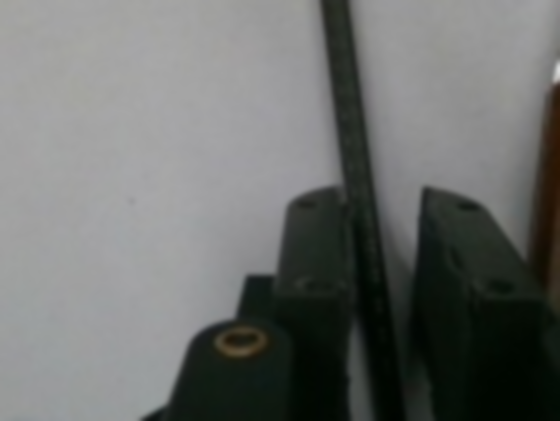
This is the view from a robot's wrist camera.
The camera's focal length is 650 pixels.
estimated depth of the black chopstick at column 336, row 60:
12.1 cm
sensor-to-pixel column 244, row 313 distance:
8.2 cm
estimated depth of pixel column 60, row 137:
12.2 cm
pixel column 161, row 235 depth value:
11.5 cm
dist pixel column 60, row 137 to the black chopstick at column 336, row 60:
5.4 cm
